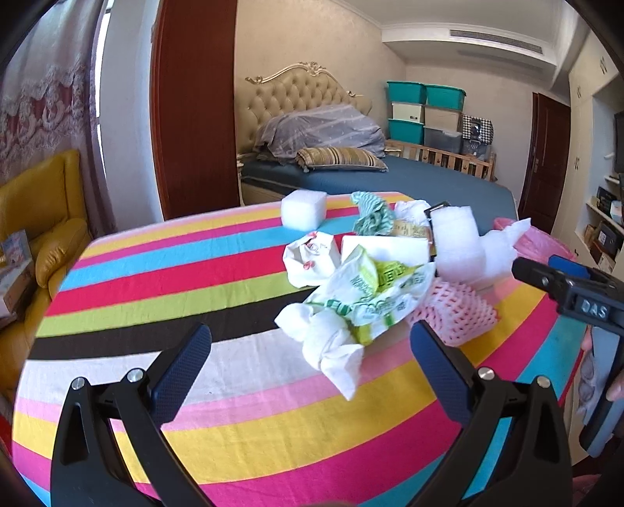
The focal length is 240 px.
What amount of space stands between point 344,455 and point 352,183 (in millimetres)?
1210

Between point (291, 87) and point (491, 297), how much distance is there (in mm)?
2325

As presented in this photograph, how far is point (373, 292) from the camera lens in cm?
17.2

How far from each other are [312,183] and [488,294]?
48.16 inches

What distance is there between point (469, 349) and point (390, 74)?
4.203 m

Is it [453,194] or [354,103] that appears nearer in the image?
[453,194]

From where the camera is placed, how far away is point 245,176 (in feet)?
6.017

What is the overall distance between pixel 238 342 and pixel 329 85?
8.975 ft

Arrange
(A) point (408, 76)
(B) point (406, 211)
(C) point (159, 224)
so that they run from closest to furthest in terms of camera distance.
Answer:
1. (B) point (406, 211)
2. (C) point (159, 224)
3. (A) point (408, 76)

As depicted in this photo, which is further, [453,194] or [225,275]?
[453,194]

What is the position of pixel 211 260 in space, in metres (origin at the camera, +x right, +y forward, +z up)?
(-0.141, 0.320, -0.005)

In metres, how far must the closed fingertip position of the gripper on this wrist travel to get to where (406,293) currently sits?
0.074

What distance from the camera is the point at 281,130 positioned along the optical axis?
1.576m

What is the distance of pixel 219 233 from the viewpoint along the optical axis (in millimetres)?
392

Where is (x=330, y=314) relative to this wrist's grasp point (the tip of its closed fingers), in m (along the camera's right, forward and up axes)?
(0.015, 0.050, -0.009)

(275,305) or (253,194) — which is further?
(253,194)

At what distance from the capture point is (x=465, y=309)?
17.0 centimetres

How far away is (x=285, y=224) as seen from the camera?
402mm

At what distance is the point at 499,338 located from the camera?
7.56 inches

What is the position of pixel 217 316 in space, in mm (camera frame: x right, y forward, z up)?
(-97, 229, -61)

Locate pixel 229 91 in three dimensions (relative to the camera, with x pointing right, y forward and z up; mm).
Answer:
(-260, 594, 521)

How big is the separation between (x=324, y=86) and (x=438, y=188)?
1.745m

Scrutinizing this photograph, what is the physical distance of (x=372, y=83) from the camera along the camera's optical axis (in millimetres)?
2691

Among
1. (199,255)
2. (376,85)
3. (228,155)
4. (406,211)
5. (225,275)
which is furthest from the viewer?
(376,85)

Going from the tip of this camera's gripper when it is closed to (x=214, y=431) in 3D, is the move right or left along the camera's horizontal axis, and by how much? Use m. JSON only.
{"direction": "left", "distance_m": 0.069}

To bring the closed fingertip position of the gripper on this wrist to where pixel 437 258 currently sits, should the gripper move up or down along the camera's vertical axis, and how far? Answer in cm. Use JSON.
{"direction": "up", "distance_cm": 3.3}

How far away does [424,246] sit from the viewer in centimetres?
20.9
